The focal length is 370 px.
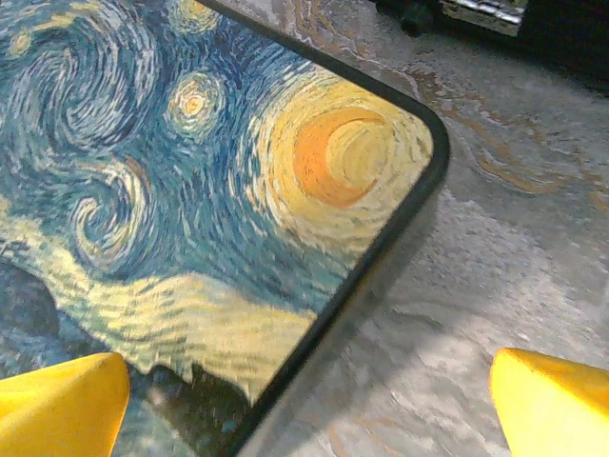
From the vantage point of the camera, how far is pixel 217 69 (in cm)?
11.0

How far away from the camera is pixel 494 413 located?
14.5cm

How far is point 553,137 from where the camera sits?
155 millimetres

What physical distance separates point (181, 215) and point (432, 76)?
0.453 feet

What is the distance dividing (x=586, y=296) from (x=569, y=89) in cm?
8.7

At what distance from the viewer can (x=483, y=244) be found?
15.7 cm

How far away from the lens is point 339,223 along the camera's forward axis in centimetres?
9.0

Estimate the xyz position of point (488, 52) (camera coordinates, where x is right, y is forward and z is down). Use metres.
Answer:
(0.084, 0.170, -0.081)

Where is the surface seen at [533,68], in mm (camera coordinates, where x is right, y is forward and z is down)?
(101, 162, -71)

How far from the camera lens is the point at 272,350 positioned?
90 millimetres

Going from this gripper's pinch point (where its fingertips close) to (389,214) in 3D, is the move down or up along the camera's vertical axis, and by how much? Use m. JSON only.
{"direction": "up", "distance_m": 0.039}

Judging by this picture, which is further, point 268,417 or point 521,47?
point 521,47

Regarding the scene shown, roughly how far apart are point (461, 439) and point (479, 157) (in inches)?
4.64

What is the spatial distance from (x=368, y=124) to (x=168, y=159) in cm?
5.9

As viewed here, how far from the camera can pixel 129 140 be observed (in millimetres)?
116

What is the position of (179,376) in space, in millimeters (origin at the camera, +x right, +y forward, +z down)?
(-33, 97, 39)

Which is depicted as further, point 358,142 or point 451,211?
point 451,211

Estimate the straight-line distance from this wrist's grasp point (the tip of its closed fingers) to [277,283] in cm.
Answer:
2.3

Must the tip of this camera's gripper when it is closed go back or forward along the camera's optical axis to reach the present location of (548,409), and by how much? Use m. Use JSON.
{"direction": "back", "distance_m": 0.020}

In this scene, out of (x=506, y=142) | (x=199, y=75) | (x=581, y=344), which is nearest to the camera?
(x=199, y=75)

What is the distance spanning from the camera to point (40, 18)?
141 mm

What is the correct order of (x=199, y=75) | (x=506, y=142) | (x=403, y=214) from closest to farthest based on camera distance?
1. (x=403, y=214)
2. (x=199, y=75)
3. (x=506, y=142)

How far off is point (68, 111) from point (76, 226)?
0.138ft

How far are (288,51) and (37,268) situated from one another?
10.5 centimetres

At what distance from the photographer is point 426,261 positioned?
0.536ft

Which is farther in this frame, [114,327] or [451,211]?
[451,211]

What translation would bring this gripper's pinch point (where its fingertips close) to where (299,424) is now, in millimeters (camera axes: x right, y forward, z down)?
(-4, 75, 54)
